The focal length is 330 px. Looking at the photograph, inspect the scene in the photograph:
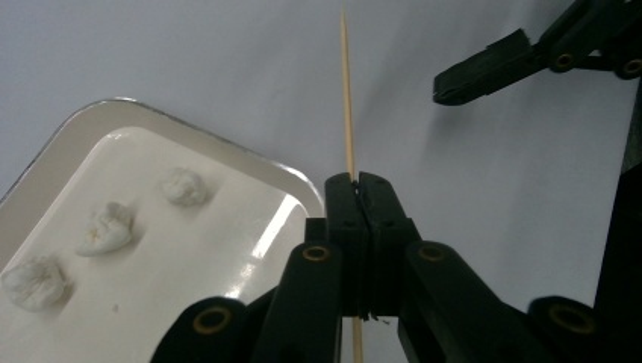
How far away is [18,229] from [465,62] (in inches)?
9.06

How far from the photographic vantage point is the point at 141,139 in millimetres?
183

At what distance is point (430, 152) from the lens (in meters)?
0.18

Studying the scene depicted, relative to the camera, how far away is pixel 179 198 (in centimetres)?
15.7

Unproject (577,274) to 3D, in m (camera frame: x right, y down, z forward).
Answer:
(0.125, 0.045, 0.159)

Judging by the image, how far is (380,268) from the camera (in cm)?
7.8

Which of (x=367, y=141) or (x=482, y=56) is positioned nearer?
(x=482, y=56)

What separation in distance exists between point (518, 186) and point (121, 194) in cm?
21.1

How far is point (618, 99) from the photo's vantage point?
187 millimetres

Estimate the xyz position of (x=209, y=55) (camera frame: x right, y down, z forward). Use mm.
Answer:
(-69, -79, 204)

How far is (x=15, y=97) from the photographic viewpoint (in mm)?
197

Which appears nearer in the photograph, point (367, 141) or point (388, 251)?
point (388, 251)

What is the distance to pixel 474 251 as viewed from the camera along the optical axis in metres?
0.16

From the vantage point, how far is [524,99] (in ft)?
0.62

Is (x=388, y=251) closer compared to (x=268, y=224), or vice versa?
(x=388, y=251)

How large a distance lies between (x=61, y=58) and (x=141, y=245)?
138 mm

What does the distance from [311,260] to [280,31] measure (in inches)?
7.09
